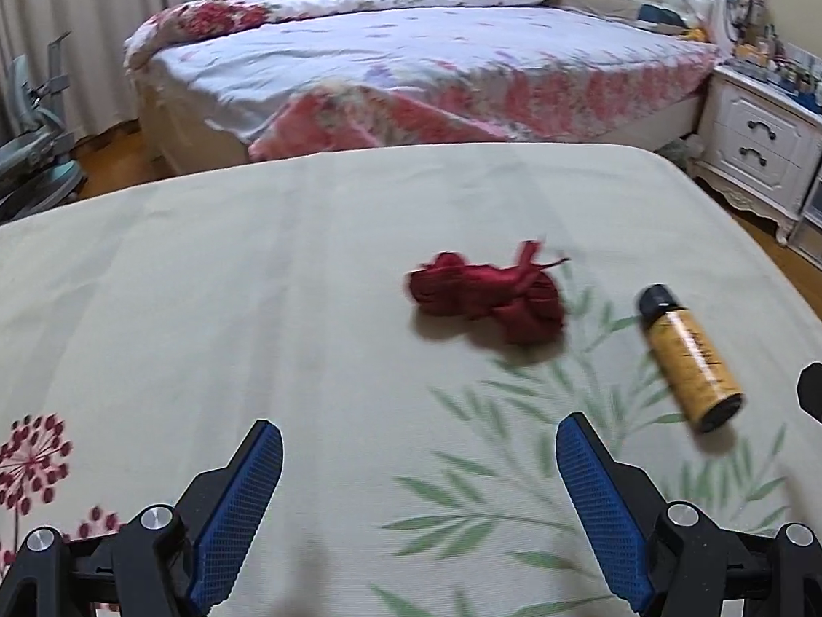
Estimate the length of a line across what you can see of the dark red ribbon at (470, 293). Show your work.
True span ≈ 6.3 cm
Edge pixels: (410, 293), (559, 293)
Apparent span = 559 - 410 = 149 px
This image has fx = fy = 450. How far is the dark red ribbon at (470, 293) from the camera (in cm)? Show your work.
Depth = focal length × true span / apparent span = 450 × 6.3 / 149 = 19.0 cm
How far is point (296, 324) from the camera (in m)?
0.199
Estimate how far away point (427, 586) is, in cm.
11.9
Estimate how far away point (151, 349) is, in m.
0.187
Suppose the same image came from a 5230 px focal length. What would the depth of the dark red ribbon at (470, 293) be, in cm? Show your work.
Depth = focal length × true span / apparent span = 5230 × 6.3 / 149 = 221.1 cm
